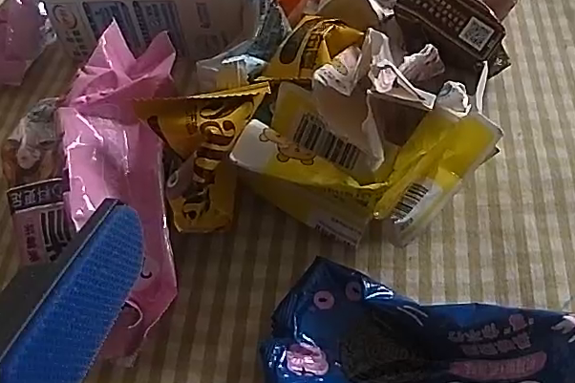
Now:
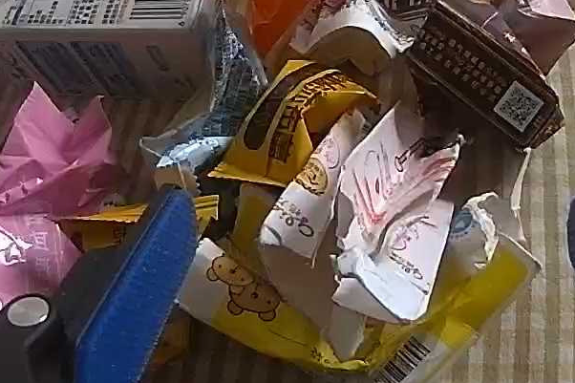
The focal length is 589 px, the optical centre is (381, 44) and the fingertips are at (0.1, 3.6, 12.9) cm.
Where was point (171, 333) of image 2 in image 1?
[222, 200]
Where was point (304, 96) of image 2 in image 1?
[322, 30]
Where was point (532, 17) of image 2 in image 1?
out of view
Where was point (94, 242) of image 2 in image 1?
[170, 119]
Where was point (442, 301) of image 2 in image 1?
[434, 144]
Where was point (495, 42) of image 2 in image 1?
out of view
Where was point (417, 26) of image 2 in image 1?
out of view
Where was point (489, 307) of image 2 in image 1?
[468, 161]
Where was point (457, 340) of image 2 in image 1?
[448, 183]
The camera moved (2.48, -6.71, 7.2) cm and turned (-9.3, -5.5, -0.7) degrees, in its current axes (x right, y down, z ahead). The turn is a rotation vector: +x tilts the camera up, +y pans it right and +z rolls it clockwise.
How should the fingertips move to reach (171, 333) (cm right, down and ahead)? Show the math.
In image 1: (222, 200)
Lens distortion: too large to triangulate
Estimated depth ≈ 16.2 cm
Right of the camera ≈ -6.7 cm
Down from the camera ≈ 9.2 cm
Offset = (right, down, depth) - fingertips = (-6.7, 9.2, 16.2) - (0.1, 3.6, 12.9) = (-6.8, 5.6, 3.3) cm
Between the fingers? no
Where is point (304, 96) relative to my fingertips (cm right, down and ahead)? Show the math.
In image 1: (322, 30)
Lens distortion: small
Without the rotation = (322, 30) rotated by (9.3, 5.5, 0.7) degrees = (379, -67)
Disparity in y = -67 - 96 = -163 px
Pixels from centre = -67 - 44 = -111 px
Depth = (focal length * move down - pixels from centre * move ahead) / disparity = (589 * (-6.71) - (-111) * 7.2) / (-163) = (-3952.19 - (-799.2)) / (-163) = -3152.99 / (-163) = 19.3 cm
Right of the camera = (x - centre x) * depth / focal length = (304 - 381) * 19.3 / 589 = -2.5 cm
Down from the camera = (y - centre y) * depth / focal length = (96 - 44) * 19.3 / 589 = 1.7 cm
Offset = (right, down, depth) - fingertips = (-2.5, 1.7, 19.3) - (0.1, 3.6, 12.9) = (-2.6, -1.9, 6.4) cm
Between the fingers? no
